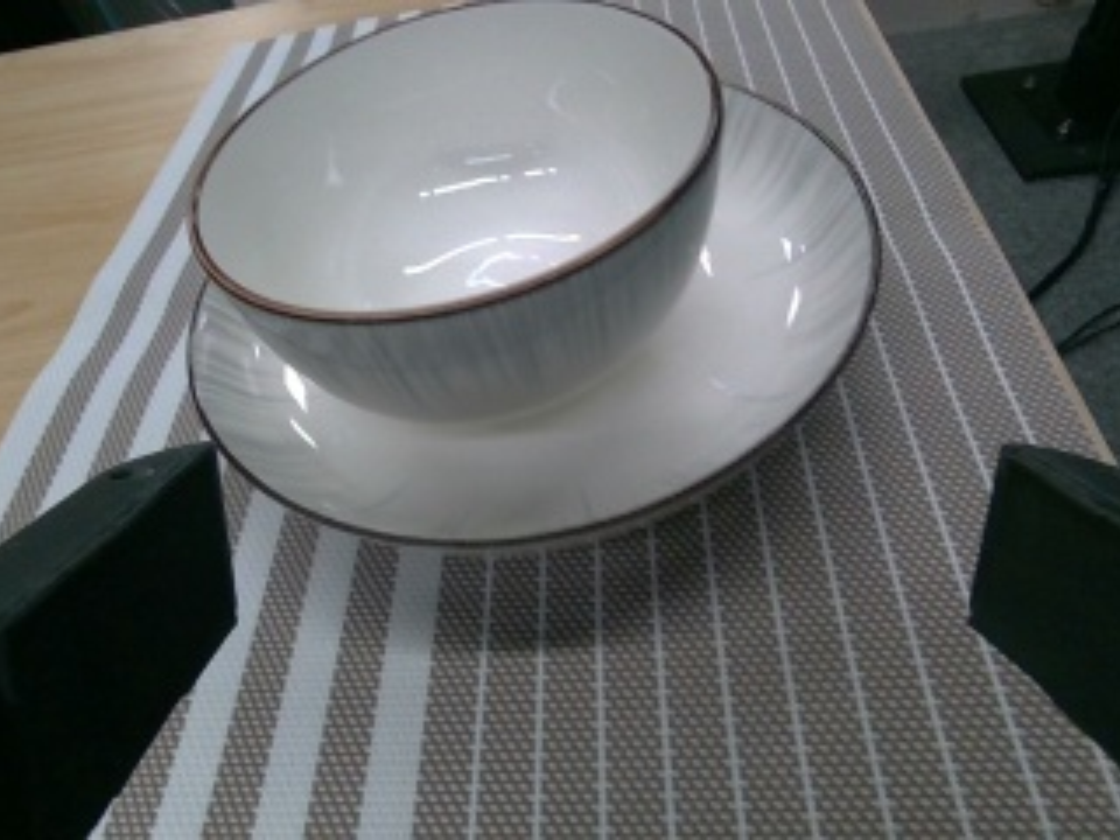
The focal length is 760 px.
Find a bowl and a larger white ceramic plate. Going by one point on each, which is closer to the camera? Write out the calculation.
Bowl: at (491, 110), depth ≈ 21.3 cm
Larger white ceramic plate: at (540, 477), depth ≈ 18.9 cm
Depths: 18.9 < 21.3
Closer to the camera: larger white ceramic plate
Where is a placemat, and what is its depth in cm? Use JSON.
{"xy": [715, 673], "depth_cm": 15.8}
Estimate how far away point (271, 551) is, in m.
0.20
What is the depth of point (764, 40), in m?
0.31
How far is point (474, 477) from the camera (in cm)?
19.3
